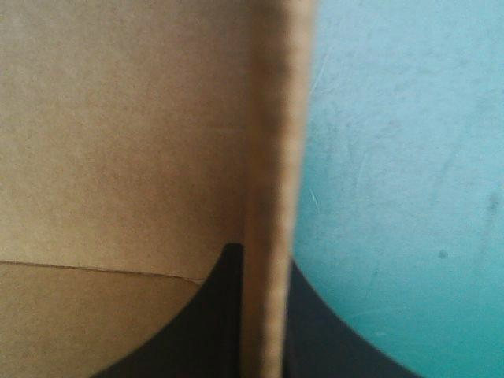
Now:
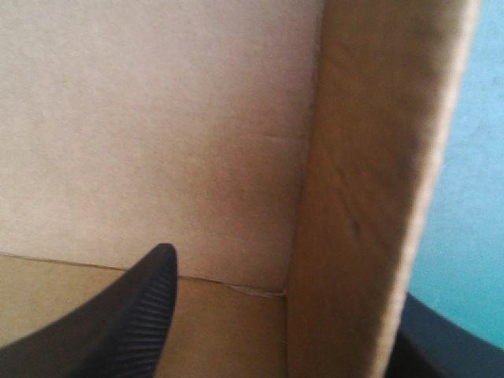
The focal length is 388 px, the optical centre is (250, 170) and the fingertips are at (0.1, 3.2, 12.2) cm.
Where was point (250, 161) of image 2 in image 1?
[197, 155]
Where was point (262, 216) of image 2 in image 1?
[217, 210]
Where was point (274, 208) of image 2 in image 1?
[228, 202]
